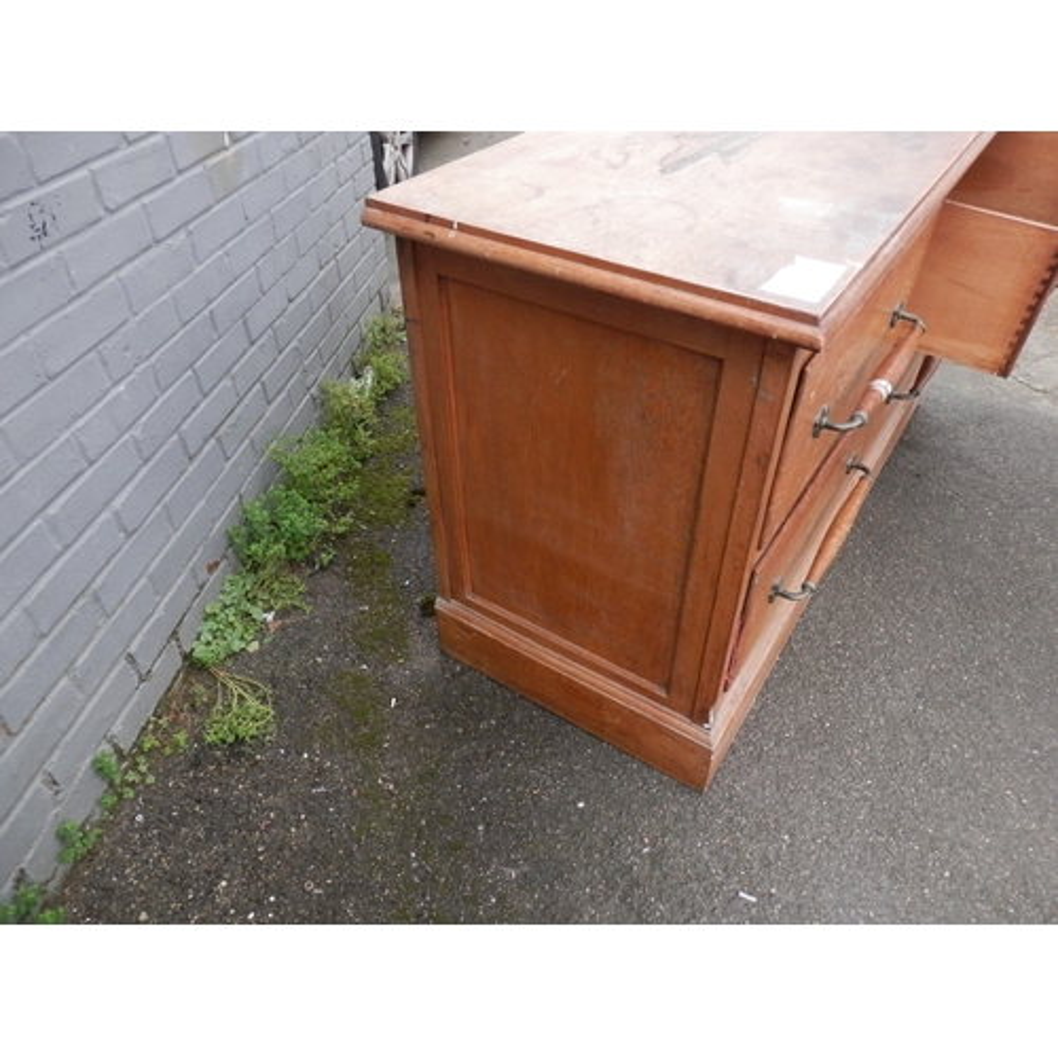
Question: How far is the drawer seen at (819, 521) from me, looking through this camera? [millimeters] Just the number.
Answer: 1608

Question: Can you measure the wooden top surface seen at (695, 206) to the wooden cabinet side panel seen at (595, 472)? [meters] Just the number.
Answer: 0.318

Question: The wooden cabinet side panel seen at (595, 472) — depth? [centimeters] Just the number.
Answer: 128.1

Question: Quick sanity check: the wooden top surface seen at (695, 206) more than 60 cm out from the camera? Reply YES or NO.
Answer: YES.

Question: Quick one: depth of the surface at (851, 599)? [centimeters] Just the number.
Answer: 182.4

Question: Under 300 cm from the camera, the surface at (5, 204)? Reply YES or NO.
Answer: YES.

